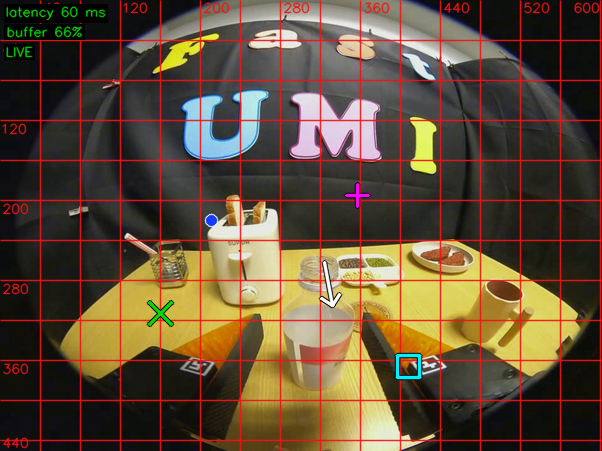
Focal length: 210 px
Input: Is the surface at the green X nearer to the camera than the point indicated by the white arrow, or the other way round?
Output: the point indicated by the white arrow
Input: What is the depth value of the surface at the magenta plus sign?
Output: about 0.730 m
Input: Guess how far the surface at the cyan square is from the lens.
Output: about 0.060 m
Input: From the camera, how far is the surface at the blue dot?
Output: about 0.654 m
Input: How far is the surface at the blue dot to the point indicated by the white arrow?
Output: about 0.622 m
